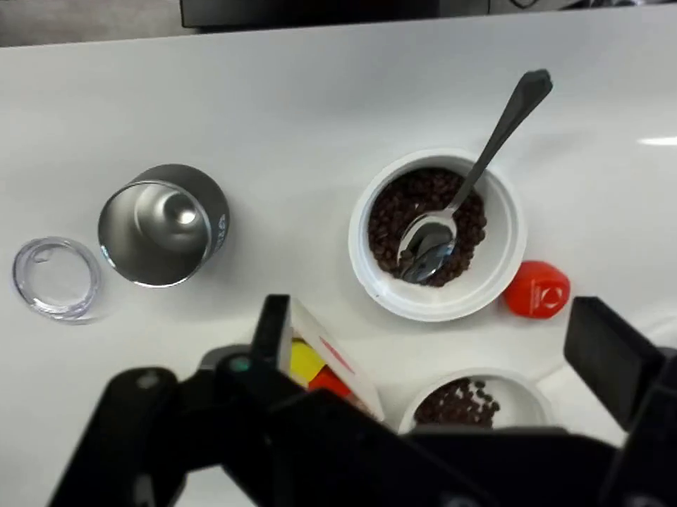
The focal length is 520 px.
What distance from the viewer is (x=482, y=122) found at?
471 millimetres

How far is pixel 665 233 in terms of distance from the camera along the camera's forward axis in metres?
0.511

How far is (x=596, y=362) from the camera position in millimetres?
142

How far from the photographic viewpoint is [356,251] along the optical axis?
44.0 centimetres

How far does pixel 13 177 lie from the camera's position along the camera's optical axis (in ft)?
1.501

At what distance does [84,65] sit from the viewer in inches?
17.27

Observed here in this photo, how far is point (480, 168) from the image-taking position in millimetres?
430

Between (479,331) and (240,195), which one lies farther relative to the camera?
(479,331)

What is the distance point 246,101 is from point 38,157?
0.191 m

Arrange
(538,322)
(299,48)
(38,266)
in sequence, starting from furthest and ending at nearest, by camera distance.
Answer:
(538,322), (38,266), (299,48)

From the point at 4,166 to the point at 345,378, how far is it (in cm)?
35.9

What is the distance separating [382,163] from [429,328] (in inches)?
6.82

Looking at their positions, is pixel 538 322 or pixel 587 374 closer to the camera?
pixel 587 374

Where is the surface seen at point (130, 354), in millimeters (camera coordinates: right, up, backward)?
(-207, -101, -510)

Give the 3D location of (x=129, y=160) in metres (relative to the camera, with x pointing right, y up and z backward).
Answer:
(-0.187, 0.084, -0.460)

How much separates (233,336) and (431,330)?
199mm

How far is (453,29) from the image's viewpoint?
45.0 centimetres

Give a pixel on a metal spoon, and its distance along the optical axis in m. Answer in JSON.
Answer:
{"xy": [480, 170], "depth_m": 0.431}
